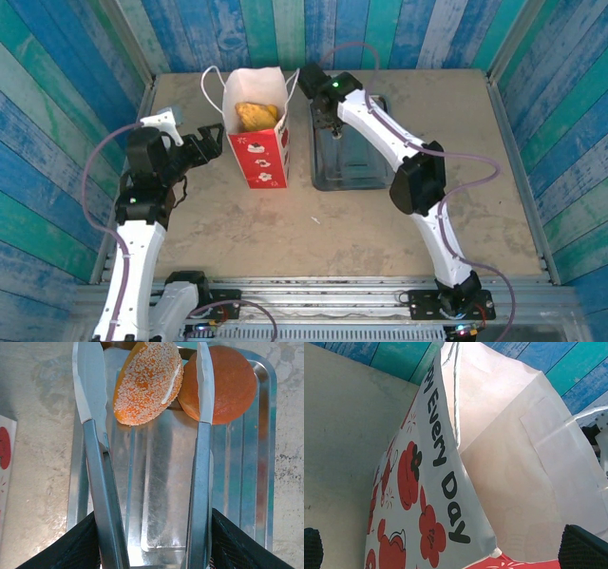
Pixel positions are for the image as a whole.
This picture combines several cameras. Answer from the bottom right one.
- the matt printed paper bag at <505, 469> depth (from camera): 11.9 inches
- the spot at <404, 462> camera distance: 9.2 inches
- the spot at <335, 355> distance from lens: 19.9 inches
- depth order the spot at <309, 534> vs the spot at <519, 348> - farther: the spot at <519, 348>
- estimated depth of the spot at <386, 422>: 19.1 inches
